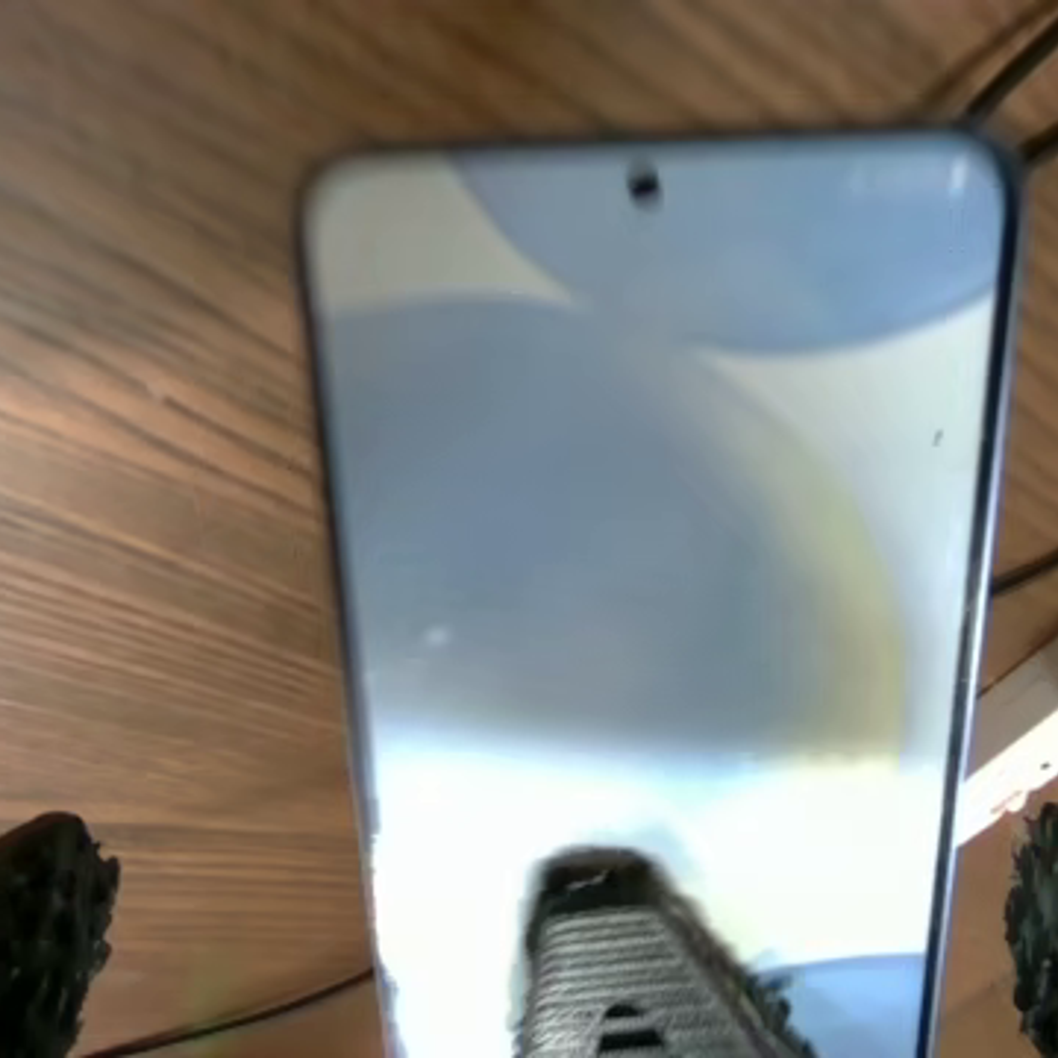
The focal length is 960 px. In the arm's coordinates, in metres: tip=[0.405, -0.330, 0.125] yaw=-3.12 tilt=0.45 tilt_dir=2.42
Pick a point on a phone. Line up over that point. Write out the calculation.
Phone: pixel (659, 339)
Where the gripper would land: (499, 691)
Error right in the image: about 0.021 m
Error up in the image: about 0.038 m
Image right, in the arm's axes = (cos(yaw), sin(yaw)) = (cos(-3.12), sin(-3.12)) = (-1.000, -0.022)
Image up, in the arm's axes = (-sin(yaw), cos(yaw)) = (0.022, -1.000)
Move = error right * image right + error up * image up = 0.021 * (-1.000, -0.022) + 0.038 * (0.022, -1.000) = (-0.020, -0.038) m
Goal = tip + move = (0.405, -0.330) + (-0.020, -0.038) = (0.385, -0.368) m
Distance to move = sqrt((-0.020)^2 + (-0.038)^2) = 0.043 m
Lined up to begin with (within 0.02 m)? 0.043 >= 0.02, so no
